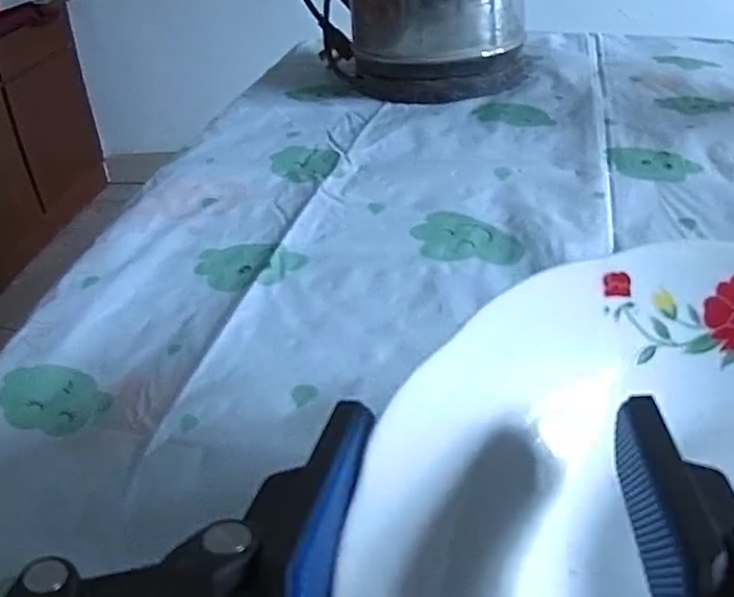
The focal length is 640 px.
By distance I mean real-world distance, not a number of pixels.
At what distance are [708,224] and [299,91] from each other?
1.287ft

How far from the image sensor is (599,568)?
0.385ft

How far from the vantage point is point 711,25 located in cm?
147.7

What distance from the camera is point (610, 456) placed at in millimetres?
131

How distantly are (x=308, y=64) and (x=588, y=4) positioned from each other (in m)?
1.262

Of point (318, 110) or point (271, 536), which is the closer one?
point (271, 536)

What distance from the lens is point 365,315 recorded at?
30.2cm

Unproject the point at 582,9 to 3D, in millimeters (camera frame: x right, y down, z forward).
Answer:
(577, -805, 1569)

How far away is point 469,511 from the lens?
114 millimetres

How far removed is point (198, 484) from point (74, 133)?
229.6cm

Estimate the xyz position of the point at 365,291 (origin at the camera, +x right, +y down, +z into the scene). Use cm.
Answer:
(-0.1, -0.4, 31.6)

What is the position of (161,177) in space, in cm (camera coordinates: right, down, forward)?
(-15.7, -8.7, 45.8)

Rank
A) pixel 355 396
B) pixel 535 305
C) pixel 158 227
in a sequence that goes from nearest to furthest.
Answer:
pixel 535 305 < pixel 355 396 < pixel 158 227

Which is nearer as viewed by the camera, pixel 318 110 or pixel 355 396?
pixel 355 396

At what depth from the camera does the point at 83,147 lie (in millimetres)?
2222

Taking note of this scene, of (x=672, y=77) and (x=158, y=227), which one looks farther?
(x=672, y=77)

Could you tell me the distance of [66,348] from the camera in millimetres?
310

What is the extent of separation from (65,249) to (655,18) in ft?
6.590

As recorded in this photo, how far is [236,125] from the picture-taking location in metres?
0.519

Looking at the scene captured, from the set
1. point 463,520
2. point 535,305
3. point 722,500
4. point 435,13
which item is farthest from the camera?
point 435,13

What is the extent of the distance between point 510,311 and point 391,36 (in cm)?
43.3

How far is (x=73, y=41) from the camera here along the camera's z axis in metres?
2.052

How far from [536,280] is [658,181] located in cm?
27.9
